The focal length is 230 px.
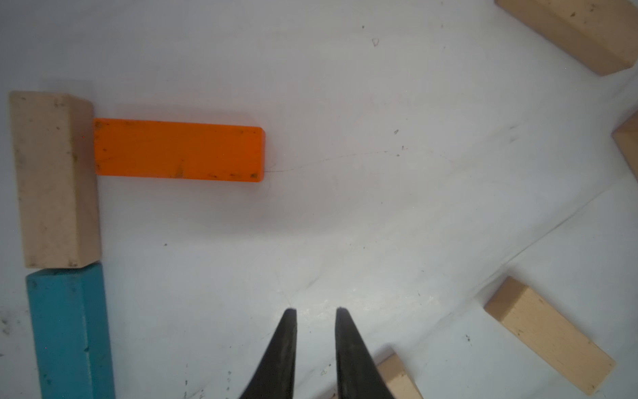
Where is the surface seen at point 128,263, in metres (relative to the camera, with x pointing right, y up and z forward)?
(-0.119, -0.037, 0.142)

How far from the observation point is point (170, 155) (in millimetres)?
125

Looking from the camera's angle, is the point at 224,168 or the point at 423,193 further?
the point at 423,193

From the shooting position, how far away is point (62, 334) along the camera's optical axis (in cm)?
13.3

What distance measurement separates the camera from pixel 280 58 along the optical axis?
13.4 centimetres

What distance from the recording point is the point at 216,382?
0.16 metres

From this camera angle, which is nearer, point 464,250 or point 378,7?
point 378,7

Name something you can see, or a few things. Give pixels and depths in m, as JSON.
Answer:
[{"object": "tabletop", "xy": [382, 224], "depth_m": 0.150}]

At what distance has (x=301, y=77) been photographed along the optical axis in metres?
0.14

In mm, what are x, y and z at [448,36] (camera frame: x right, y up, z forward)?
(79, 94, 139)

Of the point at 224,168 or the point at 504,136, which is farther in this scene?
the point at 504,136

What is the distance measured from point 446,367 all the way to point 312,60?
0.21 m

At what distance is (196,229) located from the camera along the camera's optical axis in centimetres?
14.2

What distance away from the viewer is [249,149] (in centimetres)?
12.7

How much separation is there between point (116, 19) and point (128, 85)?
0.110 ft

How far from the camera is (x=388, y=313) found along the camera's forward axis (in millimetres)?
159

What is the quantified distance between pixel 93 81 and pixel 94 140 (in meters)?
0.04
